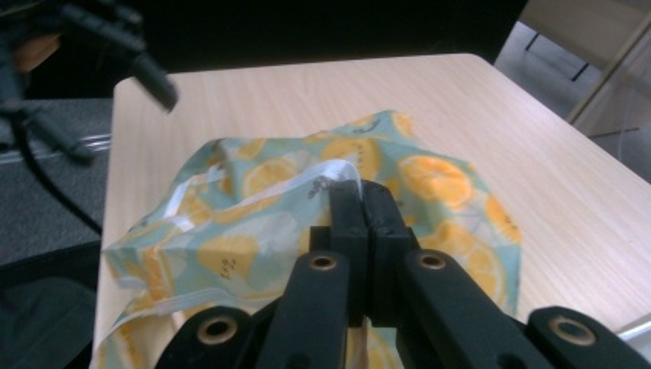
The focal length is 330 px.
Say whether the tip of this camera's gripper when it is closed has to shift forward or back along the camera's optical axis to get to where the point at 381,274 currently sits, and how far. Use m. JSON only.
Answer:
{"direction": "back", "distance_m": 0.033}

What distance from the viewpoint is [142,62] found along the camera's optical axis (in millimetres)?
242

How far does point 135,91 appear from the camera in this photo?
0.427 m

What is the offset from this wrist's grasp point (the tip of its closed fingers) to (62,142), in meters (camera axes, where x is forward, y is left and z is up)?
(0.086, 0.166, 0.032)

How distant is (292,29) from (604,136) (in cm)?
179.0

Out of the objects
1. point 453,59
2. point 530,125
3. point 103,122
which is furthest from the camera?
point 103,122

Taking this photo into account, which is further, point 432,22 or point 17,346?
point 432,22

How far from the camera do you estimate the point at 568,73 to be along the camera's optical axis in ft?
7.143

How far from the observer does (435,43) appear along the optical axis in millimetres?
1042

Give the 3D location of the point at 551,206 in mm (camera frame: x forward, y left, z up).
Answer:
(372, -255, -25)

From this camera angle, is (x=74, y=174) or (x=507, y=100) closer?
(x=507, y=100)

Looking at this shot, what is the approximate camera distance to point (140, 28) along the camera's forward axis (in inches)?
9.84

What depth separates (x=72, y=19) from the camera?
0.713 ft

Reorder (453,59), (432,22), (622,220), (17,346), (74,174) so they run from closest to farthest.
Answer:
(17,346), (622,220), (453,59), (432,22), (74,174)

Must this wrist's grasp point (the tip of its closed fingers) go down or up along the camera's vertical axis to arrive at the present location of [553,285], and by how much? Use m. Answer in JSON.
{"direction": "down", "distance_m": 0.086}

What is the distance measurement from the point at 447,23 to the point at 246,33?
2.070ft

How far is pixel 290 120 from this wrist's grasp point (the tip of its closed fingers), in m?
0.327

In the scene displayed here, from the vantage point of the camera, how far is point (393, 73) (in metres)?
0.540

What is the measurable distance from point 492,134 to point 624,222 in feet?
0.571

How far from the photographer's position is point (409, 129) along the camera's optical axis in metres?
0.379

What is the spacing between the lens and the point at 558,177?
40.8 centimetres

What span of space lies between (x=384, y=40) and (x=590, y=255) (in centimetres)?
77.2

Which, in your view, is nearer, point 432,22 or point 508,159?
point 508,159

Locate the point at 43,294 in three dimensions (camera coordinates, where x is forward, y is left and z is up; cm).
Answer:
(34.4, 29.2, -11.4)

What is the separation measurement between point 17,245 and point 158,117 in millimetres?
902

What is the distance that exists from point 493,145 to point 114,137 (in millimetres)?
461

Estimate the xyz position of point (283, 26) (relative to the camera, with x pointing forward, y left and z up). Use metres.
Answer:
(0.763, 0.095, 0.361)
